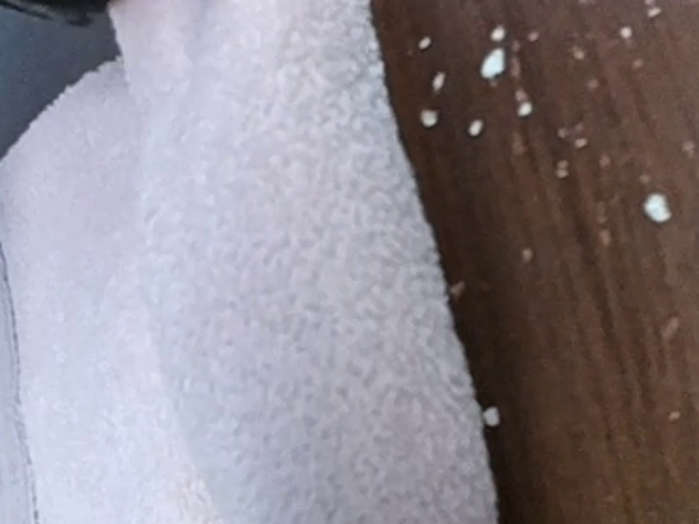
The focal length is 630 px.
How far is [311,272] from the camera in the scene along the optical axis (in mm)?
77

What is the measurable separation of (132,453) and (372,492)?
0.078 metres

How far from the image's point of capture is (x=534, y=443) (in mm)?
92

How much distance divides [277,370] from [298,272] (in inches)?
0.48

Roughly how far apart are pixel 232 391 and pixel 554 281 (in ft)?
0.170

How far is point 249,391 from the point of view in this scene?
0.247ft

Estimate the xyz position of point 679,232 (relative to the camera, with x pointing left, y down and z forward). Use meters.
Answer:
(-0.049, -0.004, 0.085)

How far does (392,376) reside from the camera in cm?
7.2

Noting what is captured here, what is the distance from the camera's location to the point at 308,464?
0.229 feet

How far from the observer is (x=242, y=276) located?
0.079 meters

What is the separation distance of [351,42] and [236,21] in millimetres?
18

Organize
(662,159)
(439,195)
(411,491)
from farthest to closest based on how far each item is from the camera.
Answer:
(439,195), (662,159), (411,491)

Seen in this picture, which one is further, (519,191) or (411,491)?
(519,191)

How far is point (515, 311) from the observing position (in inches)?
3.87

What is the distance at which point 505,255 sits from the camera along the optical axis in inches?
3.98

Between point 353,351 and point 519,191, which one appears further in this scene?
point 519,191

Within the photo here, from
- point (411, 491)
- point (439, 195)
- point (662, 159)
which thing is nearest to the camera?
point (411, 491)

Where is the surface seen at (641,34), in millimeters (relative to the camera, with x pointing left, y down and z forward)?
(-48, -38, 93)

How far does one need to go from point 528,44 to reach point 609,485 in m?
0.075

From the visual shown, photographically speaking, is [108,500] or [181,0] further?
[108,500]

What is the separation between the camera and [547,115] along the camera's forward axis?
10.1cm

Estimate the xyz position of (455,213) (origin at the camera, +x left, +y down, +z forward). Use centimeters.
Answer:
(-1.8, -0.8, 10.8)
